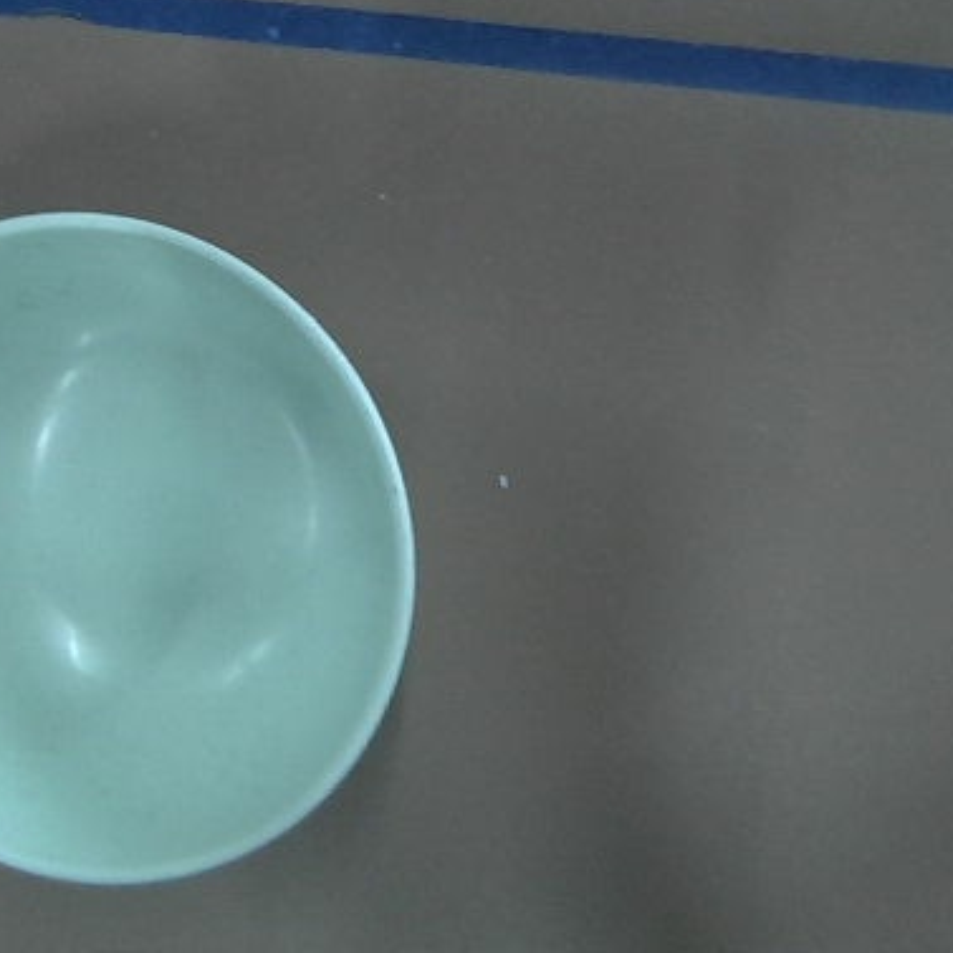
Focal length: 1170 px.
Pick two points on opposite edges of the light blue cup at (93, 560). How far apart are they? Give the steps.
Actual size ~ 13.6 cm
Edge pixels: (93, 216), (93, 880)
Size in the image = 880 - 216 = 664 px
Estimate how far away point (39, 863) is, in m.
0.24
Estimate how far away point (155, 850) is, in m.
0.24
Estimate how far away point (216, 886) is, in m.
0.29
